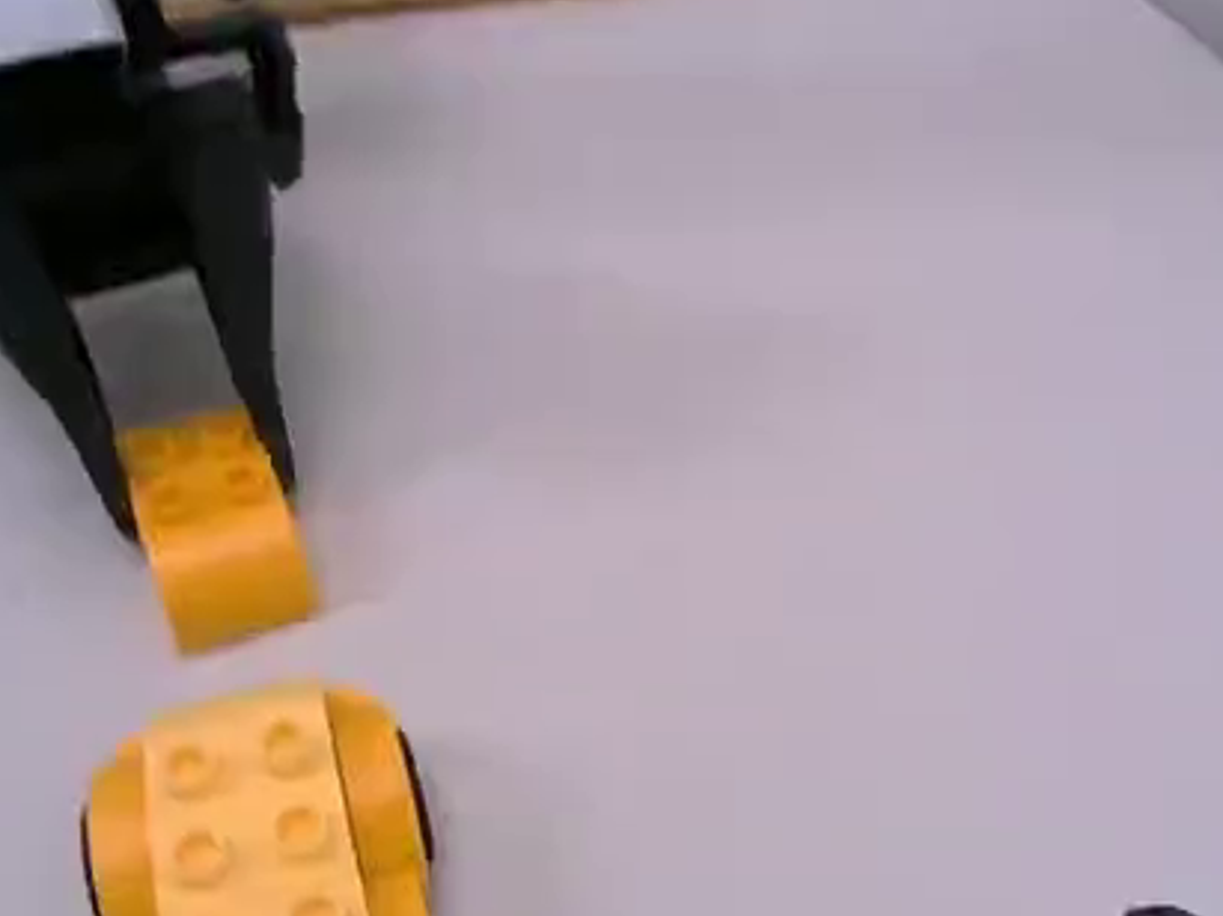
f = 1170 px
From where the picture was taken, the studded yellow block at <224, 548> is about 25.2 cm away.
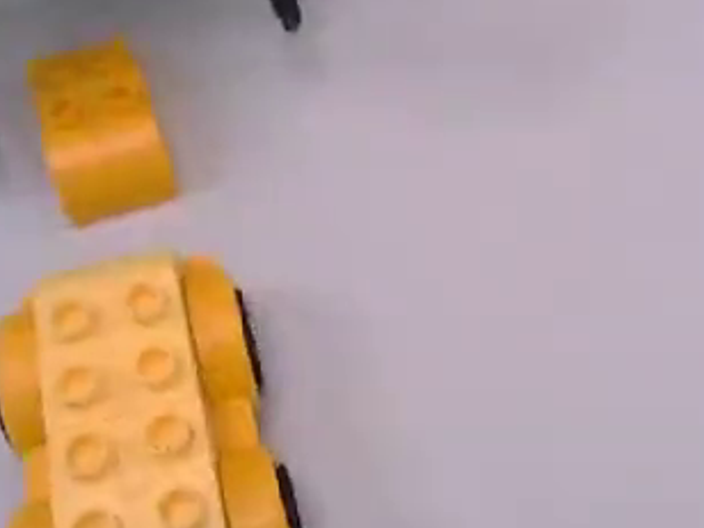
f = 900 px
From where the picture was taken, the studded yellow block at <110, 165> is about 25.0 cm away.
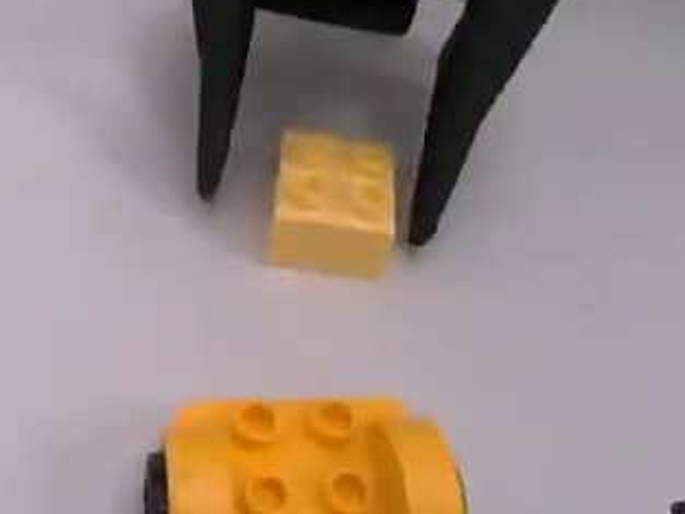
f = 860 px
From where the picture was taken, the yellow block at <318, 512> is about 16.5 cm away.
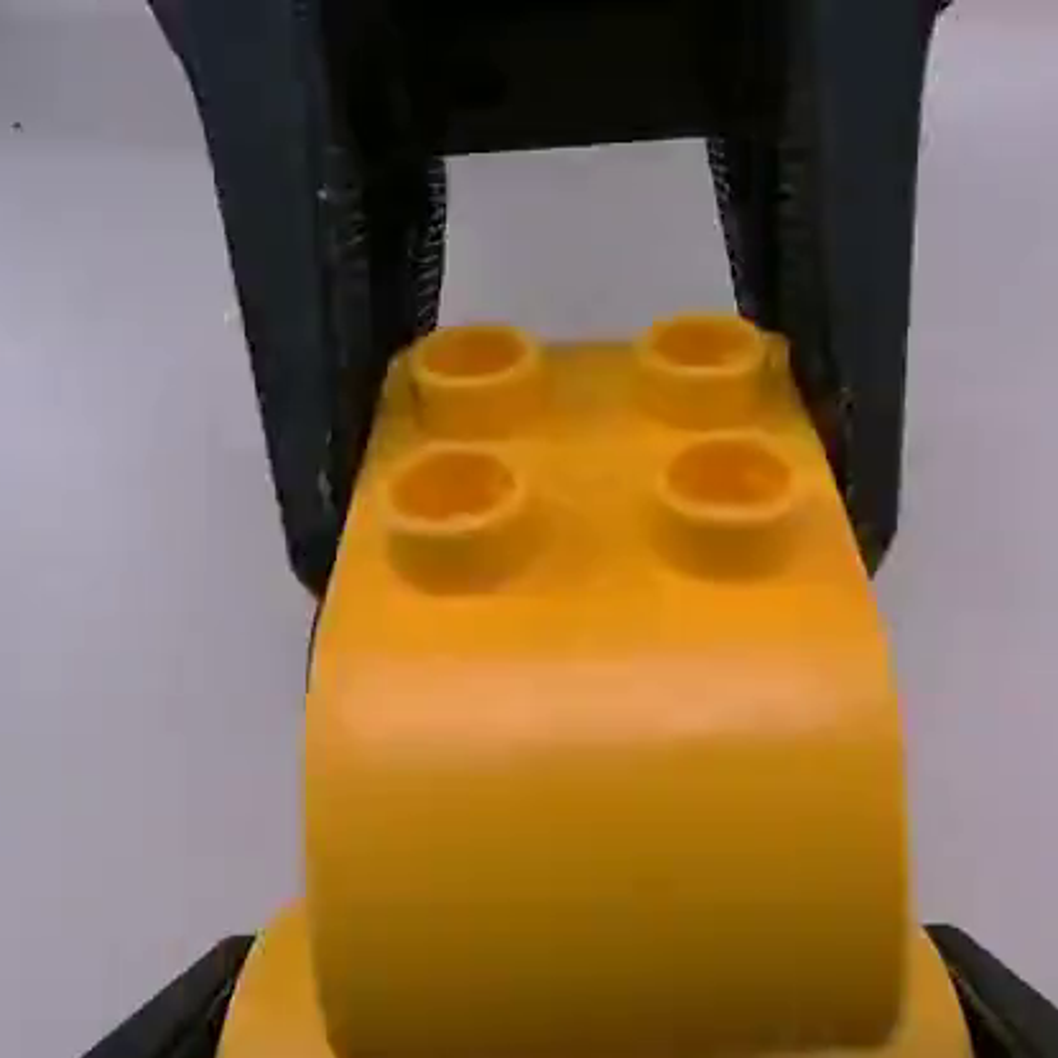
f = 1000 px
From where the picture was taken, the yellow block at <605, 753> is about 5.4 cm away.
